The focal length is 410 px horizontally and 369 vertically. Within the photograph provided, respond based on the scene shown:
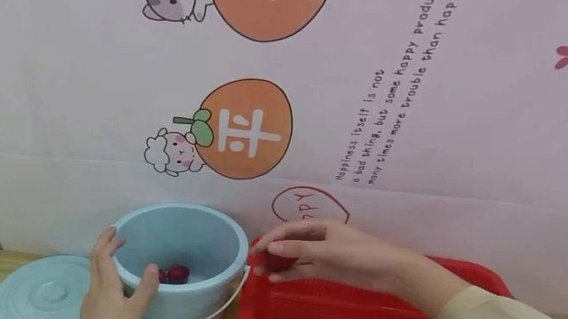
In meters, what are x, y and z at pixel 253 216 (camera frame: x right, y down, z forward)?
(-0.044, 0.096, 0.630)

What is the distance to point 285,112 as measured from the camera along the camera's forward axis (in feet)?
1.772

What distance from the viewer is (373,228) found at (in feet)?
2.132

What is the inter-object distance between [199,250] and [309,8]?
0.405 metres

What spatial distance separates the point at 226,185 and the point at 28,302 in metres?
0.372

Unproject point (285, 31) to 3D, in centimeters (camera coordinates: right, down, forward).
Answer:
(-0.2, -15.2, 48.1)

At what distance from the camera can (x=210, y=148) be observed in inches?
22.17

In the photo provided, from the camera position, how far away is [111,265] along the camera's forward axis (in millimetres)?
459

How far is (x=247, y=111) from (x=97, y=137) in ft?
0.683

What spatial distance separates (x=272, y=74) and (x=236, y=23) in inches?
2.98

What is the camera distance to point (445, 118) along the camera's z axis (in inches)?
22.05

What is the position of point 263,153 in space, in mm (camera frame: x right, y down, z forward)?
(-28, -9, 572)

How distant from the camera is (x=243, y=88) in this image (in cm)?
52.1

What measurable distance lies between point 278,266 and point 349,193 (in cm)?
19.3

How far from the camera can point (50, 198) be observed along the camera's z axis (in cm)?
59.4

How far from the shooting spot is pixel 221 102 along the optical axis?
531 millimetres

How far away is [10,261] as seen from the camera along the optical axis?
25.21 inches
